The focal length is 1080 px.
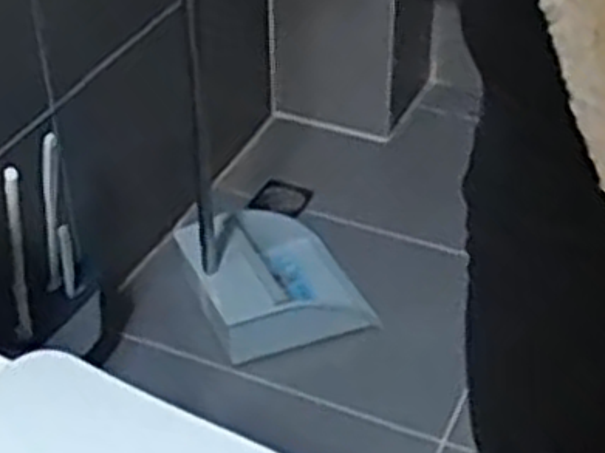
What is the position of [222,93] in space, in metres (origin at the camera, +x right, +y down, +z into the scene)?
(-0.149, -0.246, 1.984)

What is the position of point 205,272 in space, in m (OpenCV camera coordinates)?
(-0.153, 0.072, 1.681)

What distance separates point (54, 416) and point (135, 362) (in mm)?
694

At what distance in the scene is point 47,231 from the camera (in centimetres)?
143.4

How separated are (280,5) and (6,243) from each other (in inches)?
34.72

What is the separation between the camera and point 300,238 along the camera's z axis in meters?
1.87

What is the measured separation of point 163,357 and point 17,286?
311 millimetres

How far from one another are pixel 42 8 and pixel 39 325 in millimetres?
458

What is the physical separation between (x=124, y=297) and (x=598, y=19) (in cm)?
161.3

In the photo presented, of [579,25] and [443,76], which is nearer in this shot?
[579,25]

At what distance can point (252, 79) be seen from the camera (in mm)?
2032

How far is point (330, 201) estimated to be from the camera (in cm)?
195.9

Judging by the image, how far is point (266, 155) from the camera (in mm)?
2073

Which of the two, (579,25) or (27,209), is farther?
(27,209)

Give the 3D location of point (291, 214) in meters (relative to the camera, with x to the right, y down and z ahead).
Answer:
(-0.019, -0.022, 1.902)

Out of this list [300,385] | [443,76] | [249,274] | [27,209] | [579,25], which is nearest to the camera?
[579,25]

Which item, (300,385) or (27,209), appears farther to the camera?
(300,385)

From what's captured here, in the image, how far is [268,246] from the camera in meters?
1.82

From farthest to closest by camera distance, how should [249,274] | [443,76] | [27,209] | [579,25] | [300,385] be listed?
[443,76] > [300,385] > [249,274] > [27,209] > [579,25]

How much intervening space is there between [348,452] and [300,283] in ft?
0.97

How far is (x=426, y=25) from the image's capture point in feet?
7.13

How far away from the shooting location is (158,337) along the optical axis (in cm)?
165.6

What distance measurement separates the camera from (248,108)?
205.8 centimetres
